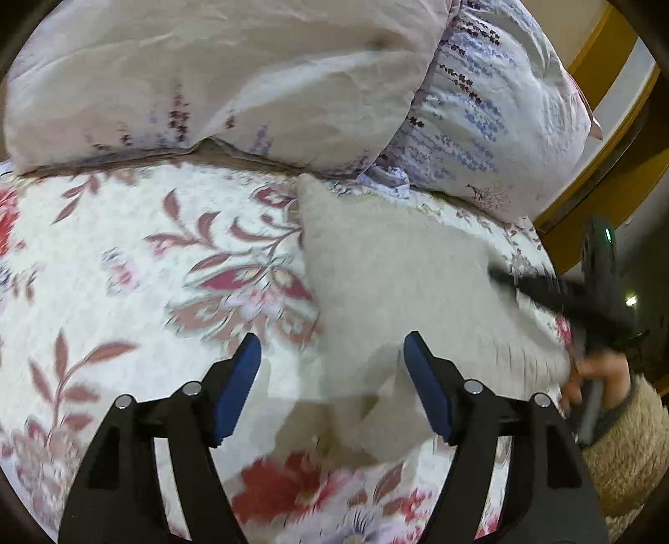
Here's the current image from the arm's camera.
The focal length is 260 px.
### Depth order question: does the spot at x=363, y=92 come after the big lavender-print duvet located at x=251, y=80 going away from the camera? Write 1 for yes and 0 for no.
1

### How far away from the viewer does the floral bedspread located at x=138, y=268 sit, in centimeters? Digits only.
14.7

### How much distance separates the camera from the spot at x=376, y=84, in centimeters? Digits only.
22.0

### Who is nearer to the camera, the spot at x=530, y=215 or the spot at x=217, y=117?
spot at x=217, y=117

